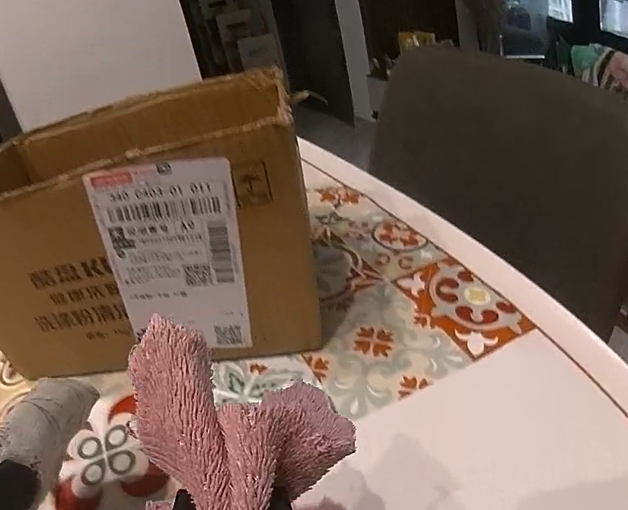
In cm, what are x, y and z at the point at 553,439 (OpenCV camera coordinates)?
(13.8, 9.1, 22.5)

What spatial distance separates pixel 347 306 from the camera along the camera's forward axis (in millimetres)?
333

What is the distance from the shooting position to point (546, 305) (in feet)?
1.01

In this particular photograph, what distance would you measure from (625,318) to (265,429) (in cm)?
155.1

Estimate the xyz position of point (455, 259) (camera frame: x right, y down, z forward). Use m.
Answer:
(0.115, -0.001, 0.372)

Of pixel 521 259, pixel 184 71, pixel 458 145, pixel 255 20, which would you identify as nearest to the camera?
pixel 521 259

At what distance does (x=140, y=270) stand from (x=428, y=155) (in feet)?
1.25

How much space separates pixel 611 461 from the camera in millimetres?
207

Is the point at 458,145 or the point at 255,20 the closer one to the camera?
the point at 458,145

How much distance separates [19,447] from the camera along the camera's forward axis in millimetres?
124

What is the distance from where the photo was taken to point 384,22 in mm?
2431

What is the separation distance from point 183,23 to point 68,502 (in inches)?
57.70

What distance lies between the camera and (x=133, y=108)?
33.7 centimetres

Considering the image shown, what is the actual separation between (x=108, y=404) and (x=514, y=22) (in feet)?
10.74

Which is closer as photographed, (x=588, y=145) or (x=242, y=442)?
(x=242, y=442)

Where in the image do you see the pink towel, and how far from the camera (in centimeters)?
(223, 434), 9.9 centimeters

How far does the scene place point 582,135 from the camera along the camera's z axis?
0.36 metres

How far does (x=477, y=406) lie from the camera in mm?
250
